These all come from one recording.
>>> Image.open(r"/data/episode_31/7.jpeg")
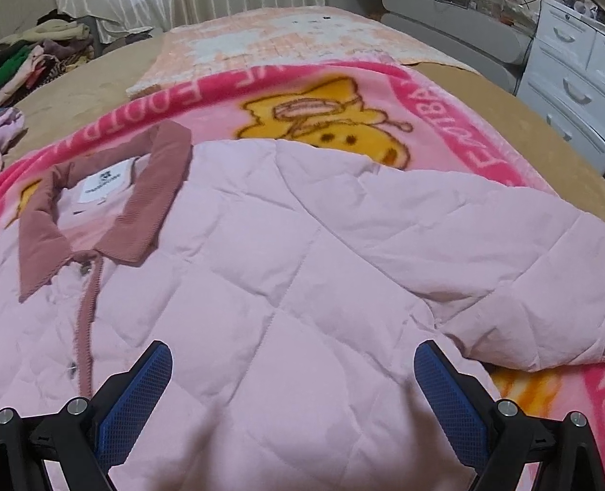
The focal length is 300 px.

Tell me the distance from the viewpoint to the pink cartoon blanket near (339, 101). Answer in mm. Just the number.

378

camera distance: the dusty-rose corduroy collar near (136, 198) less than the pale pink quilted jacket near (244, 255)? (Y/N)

N.

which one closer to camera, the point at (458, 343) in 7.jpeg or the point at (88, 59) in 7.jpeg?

point at (458, 343) in 7.jpeg

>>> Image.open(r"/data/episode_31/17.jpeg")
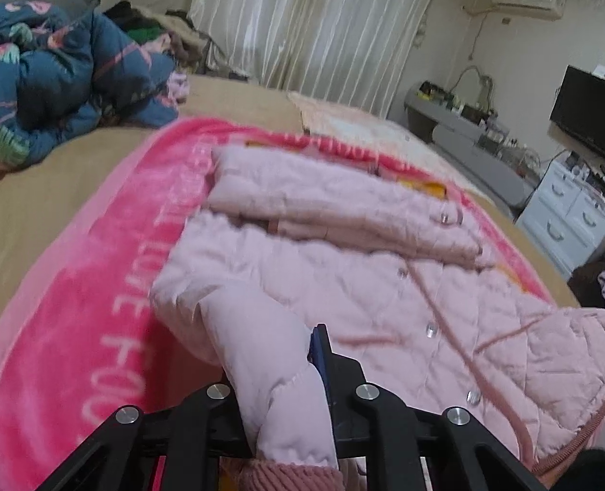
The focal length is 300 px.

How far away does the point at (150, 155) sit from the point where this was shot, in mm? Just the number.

513

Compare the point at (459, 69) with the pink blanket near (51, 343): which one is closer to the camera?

pink blanket near (51, 343)

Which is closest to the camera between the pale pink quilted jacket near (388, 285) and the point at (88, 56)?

pale pink quilted jacket near (388, 285)

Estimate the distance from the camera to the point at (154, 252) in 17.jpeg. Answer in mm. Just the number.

321

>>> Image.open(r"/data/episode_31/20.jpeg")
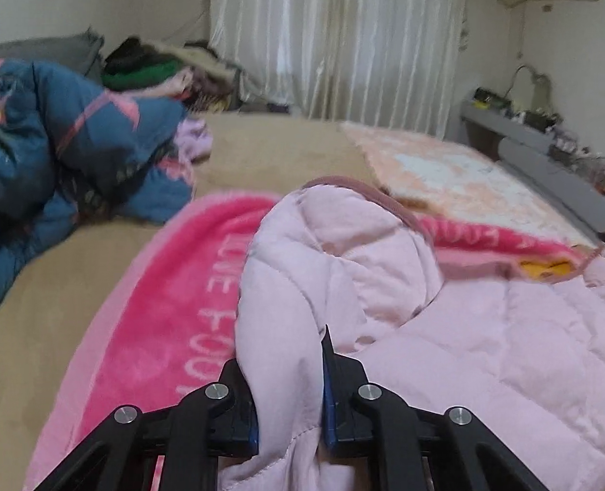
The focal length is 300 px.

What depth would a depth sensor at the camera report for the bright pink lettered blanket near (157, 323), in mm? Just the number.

284

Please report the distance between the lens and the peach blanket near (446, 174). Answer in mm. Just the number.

858

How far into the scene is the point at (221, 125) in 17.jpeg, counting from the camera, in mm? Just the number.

693

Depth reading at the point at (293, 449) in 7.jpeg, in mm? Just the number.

126

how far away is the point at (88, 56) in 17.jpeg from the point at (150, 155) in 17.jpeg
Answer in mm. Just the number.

356

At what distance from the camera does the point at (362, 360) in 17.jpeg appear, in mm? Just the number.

231

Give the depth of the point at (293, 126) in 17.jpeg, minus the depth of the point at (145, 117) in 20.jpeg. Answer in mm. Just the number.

488

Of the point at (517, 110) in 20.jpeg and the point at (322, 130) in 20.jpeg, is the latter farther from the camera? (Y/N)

N.

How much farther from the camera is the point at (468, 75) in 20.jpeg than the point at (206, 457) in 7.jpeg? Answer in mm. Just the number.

2000

